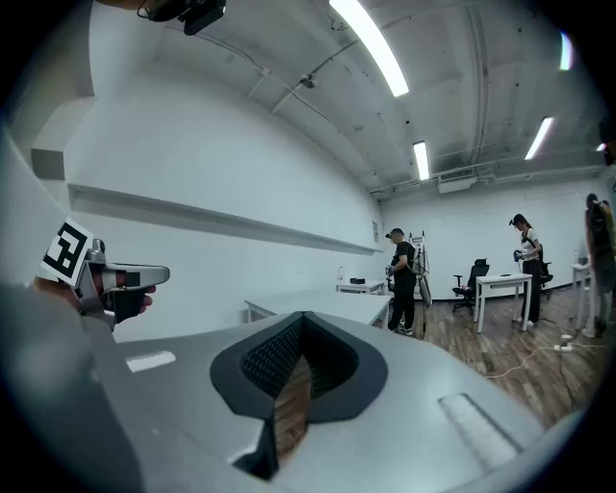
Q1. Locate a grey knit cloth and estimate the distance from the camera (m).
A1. Not in the image

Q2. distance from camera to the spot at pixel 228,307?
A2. 1.12 meters

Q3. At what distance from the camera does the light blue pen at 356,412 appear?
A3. Light blue pen not visible

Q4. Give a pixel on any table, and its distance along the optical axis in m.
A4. 327,306, 1.04 meters

